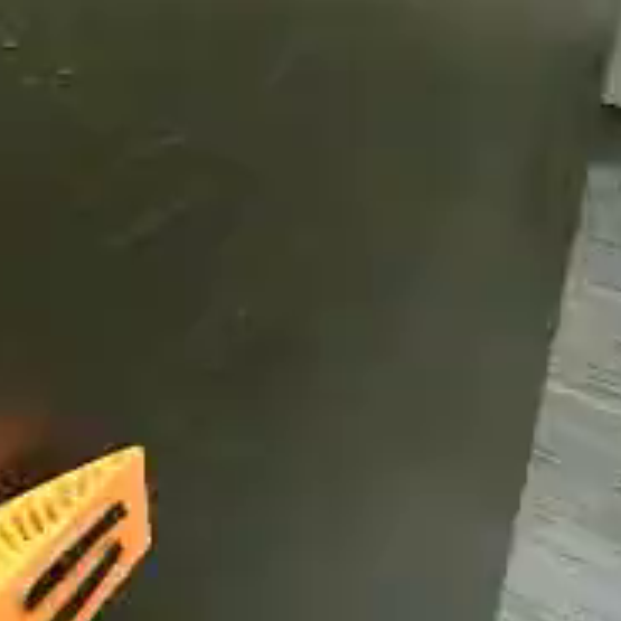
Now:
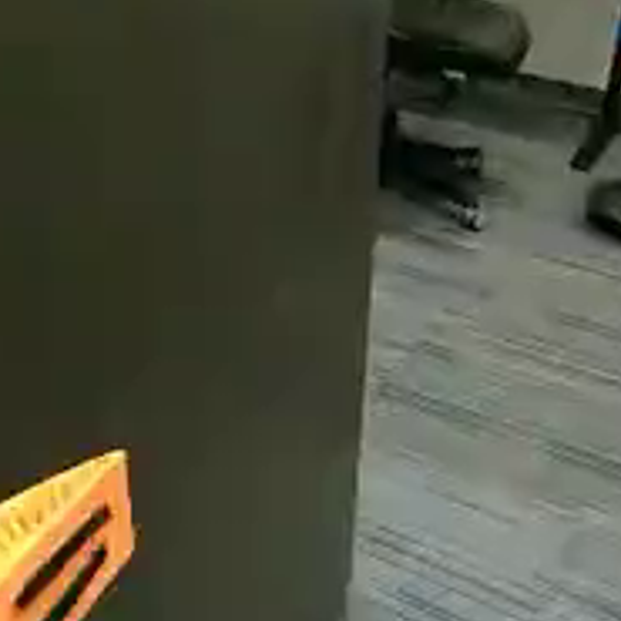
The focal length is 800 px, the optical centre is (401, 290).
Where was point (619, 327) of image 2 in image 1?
out of view
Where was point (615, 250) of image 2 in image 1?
out of view
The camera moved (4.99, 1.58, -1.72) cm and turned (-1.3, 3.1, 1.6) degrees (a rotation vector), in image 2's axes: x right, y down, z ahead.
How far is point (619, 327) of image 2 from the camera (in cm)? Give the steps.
Match in image 1: out of view, so can't triangulate
Estimated depth: about 190.4 cm
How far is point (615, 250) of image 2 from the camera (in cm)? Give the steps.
Match in image 1: out of view, so can't triangulate
Estimated depth: about 221.2 cm
